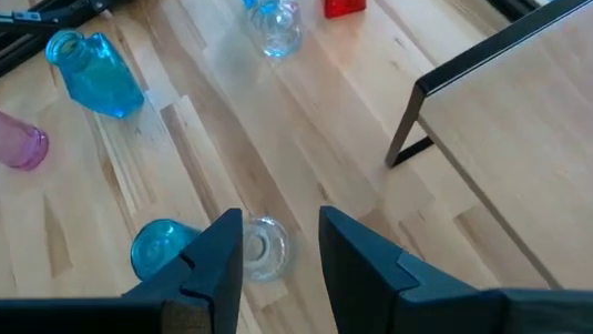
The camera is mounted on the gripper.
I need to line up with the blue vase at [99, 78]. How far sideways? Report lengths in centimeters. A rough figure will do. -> left 18
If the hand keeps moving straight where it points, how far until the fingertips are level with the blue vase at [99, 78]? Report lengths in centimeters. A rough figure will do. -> 32
